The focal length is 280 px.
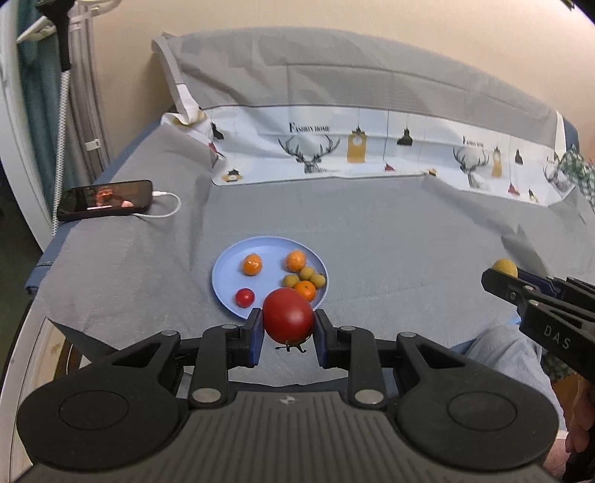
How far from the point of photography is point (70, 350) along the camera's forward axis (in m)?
0.759

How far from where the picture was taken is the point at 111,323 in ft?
0.852

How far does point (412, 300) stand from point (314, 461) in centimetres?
50.2

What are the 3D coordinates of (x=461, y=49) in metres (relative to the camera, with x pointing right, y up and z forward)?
(0.695, 0.807, 0.738)

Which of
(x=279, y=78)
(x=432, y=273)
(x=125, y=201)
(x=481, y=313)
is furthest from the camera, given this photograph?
(x=279, y=78)

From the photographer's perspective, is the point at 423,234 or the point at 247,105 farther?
the point at 247,105

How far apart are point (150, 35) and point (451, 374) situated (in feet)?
3.744

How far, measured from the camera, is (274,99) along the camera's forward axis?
0.722 metres

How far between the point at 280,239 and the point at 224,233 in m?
0.125

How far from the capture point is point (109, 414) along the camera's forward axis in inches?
1.75

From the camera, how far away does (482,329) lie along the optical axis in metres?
0.429

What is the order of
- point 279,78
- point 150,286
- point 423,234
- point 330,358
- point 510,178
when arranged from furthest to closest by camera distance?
point 510,178 > point 279,78 > point 423,234 > point 150,286 > point 330,358

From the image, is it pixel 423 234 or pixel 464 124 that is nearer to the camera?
pixel 423 234

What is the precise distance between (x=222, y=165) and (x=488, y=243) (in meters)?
0.790

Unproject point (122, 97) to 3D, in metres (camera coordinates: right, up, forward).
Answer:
(-0.653, 0.589, 0.812)

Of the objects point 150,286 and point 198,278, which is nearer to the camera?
point 150,286

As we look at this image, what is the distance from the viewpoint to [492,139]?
2.663ft

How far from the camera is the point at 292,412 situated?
55mm

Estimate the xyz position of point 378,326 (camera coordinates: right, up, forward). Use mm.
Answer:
(149, -133, 441)

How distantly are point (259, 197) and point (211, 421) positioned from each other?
66.7 cm

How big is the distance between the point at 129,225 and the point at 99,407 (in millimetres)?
365

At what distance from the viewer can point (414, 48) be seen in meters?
0.654

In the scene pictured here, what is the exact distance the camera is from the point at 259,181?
29.62 inches
